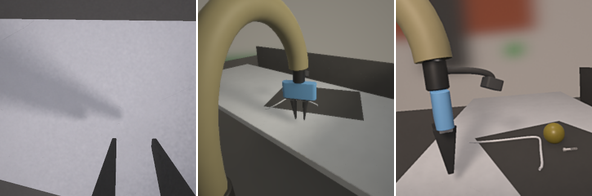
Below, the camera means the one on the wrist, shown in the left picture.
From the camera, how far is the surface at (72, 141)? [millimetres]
211 millimetres
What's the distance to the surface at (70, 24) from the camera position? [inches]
6.5 inches
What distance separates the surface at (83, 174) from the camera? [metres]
0.228 metres
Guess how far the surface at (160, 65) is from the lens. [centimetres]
17.1 centimetres
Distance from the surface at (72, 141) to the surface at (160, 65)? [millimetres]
122 millimetres
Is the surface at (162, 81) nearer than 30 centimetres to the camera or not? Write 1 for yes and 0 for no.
1
